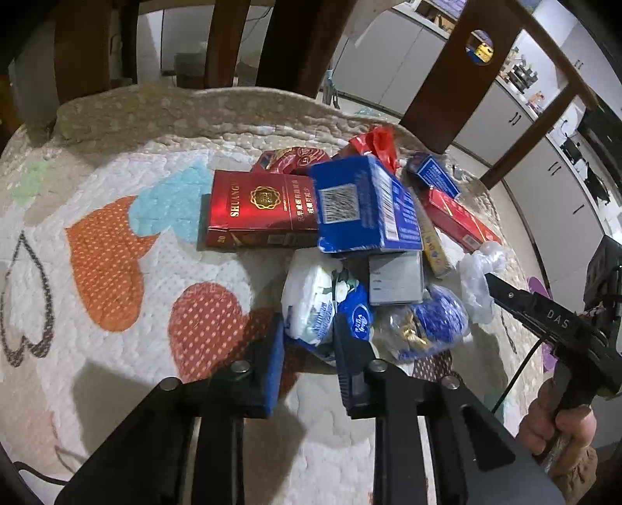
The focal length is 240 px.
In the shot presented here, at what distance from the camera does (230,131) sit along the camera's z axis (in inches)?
8.73

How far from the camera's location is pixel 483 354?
0.193 metres

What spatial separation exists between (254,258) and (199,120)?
16.5 centimetres

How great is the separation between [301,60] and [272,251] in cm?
19.6

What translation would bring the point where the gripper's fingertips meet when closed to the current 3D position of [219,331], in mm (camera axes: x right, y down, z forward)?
(-57, 12, 9)

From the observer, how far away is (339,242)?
0.365ft

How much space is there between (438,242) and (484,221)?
223 millimetres

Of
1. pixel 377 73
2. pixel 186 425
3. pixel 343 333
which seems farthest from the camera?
pixel 377 73

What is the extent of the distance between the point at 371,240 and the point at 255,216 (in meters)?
0.083

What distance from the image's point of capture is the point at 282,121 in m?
0.233

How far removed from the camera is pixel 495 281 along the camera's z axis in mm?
168

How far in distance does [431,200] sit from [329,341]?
0.208 m

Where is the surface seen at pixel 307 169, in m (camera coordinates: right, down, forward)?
(-0.002, -0.073, 0.188)

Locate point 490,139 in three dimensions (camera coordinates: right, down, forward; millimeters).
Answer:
(1535, -1016, 1411)

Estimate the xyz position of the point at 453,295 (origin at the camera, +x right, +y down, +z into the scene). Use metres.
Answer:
(0.122, 0.031, 0.175)

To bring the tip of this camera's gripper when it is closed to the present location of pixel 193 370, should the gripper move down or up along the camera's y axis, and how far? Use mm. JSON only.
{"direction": "down", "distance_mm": 34}

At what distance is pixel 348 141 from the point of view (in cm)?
26.4

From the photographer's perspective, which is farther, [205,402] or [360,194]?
[360,194]

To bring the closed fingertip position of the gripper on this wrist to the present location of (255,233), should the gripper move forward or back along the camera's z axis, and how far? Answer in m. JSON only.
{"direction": "forward", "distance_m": 0.024}

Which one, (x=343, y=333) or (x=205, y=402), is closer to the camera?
(x=205, y=402)

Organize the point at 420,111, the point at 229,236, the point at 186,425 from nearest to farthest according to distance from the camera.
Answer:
1. the point at 186,425
2. the point at 229,236
3. the point at 420,111

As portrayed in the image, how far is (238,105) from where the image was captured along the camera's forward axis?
7.74 inches

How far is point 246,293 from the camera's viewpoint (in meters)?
0.157

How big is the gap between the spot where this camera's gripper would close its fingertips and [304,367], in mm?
39

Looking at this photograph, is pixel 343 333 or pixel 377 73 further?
pixel 377 73

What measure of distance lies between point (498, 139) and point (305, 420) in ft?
7.723

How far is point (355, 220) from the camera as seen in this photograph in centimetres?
10.8
